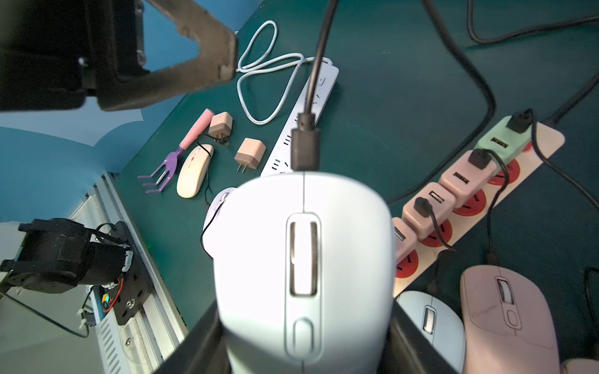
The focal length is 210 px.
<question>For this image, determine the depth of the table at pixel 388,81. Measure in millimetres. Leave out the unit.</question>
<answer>359</answer>
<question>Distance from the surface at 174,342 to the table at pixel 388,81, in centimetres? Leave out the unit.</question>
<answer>50.7</answer>
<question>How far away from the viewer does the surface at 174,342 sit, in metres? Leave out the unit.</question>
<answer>0.306</answer>
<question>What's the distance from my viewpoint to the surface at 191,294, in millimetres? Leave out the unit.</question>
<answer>328</answer>
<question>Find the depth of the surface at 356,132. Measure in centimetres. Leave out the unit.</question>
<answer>34.1</answer>
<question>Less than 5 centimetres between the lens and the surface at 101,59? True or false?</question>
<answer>False.</answer>
